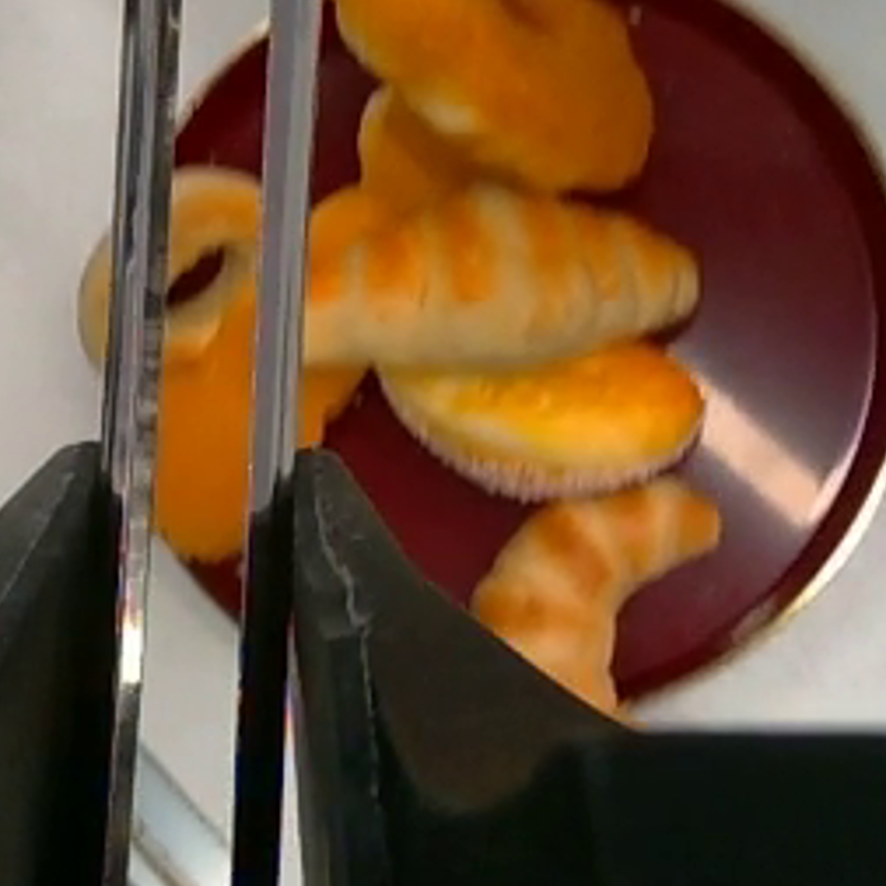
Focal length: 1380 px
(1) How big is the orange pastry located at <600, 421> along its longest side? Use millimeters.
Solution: 98 mm
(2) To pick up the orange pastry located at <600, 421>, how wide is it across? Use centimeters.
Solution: 4.6 cm
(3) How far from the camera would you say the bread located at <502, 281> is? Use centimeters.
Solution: 44.9 cm
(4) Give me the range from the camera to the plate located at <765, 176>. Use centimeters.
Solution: 52.0 cm
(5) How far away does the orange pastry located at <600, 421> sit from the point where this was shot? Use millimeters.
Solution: 466 mm
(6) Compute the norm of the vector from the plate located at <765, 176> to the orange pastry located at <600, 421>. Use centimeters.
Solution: 13.0 cm
